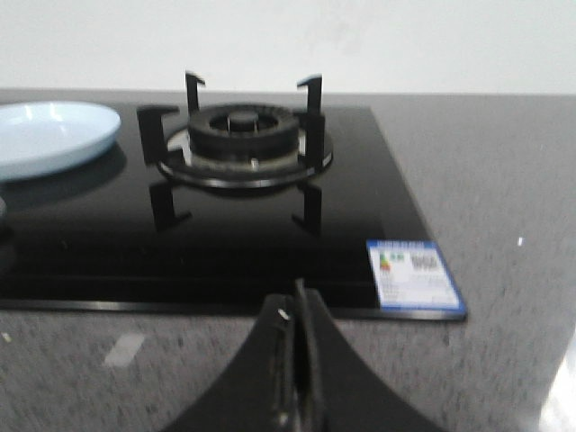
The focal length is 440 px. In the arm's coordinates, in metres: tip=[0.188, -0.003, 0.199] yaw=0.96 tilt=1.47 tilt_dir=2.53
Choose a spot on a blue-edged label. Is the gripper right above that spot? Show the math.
Blue-edged label: pixel (414, 275)
Going straight down, the gripper lands: below the picture
Gap right in the picture ≈ 0.072 m
Gap up in the picture ≈ 0.131 m
Picture right, in the arm's axes = (cos(yaw), sin(yaw)) = (cos(0.96), sin(0.96)) = (0.574, 0.819)
Picture up, in the arm's axes = (-sin(yaw), cos(yaw)) = (-0.819, 0.574)
Move = gap right × picture right + gap up × picture up = 0.072 × (0.574, 0.819) + 0.131 × (-0.819, 0.574) = (-0.066, 0.134) m
New position = tip + move = (0.188, -0.003) + (-0.066, 0.134) = (0.122, 0.131) m
Distance to move = √((-0.066)² + 0.134²) = 0.149 m
Lined up (within 0.02 m)? 0.149 ≥ 0.02, so no
